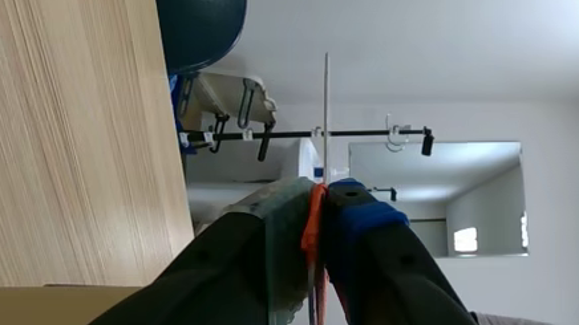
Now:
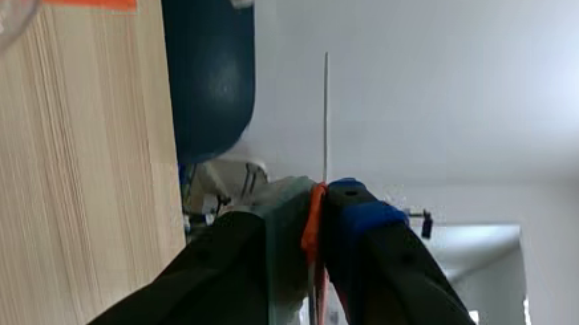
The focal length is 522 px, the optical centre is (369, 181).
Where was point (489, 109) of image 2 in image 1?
[493, 22]
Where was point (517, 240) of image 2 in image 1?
[517, 157]
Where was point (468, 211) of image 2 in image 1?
[468, 129]
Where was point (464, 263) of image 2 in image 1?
[462, 180]
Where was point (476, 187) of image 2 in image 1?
[476, 105]
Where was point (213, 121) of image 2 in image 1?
[204, 31]
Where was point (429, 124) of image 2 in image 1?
[430, 38]
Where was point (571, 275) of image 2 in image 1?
[569, 192]
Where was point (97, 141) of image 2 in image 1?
[78, 50]
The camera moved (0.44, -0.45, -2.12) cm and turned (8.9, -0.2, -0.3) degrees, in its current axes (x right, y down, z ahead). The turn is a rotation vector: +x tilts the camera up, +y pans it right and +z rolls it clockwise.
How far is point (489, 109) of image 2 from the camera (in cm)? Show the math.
Match in image 1: (493, 22)
Lens distortion: small
Corrected for the turn = (493, 22) rotated by (-8.9, 0.2, 0.3) degrees = (491, 108)
Shift in x = 491 − 489 = 2 px, too small to triangulate
Estimated depth ≈ 194.4 cm
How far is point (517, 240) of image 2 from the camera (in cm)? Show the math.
Match in image 1: (517, 157)
Lens distortion: small
Corrected for the turn = (517, 157) rotated by (-8.9, 0.2, 0.3) degrees = (520, 239)
Shift in x = 520 − 517 = 3 px, too small to triangulate
Estimated depth ≈ 266.2 cm
